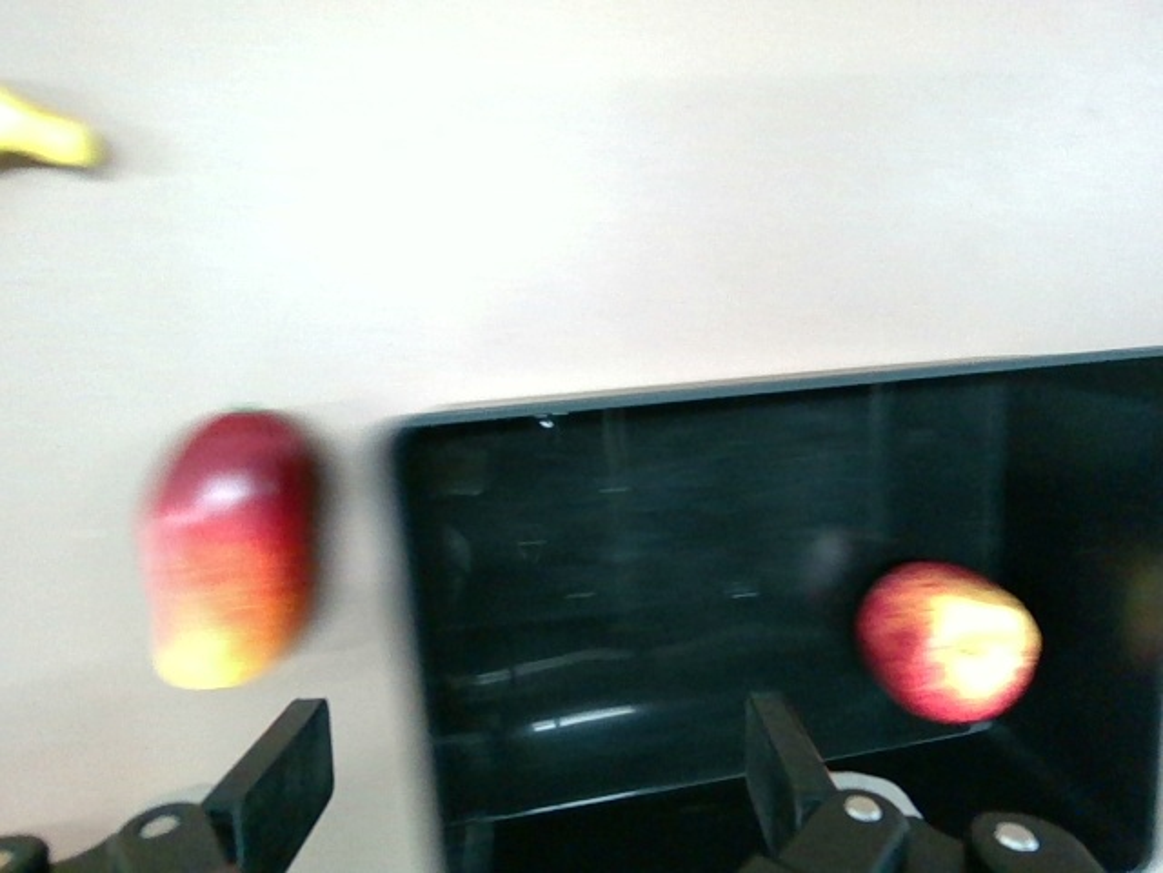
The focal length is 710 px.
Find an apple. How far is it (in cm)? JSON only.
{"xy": [951, 644], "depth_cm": 32.7}
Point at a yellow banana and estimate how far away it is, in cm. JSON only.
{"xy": [39, 135], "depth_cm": 26.4}
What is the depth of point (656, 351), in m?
0.339
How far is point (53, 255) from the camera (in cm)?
29.2
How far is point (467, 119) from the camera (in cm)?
30.7
